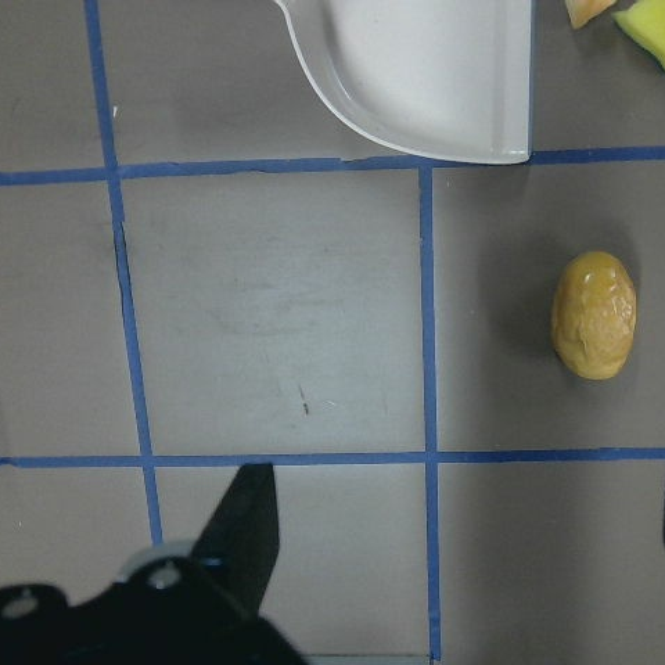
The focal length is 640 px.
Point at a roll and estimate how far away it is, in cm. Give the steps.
Pixel: (595, 315)
Opposite edges: (593, 251), (593, 380)
Span in the image = 380 − 251 = 129 px
True span ≈ 9.2 cm
Distance from the camera = focal length × true span ÷ span in the image = 640 × 9.2 ÷ 129 = 45.6 cm
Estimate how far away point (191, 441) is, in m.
0.524
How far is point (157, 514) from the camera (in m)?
0.533
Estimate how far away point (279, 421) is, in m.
0.519
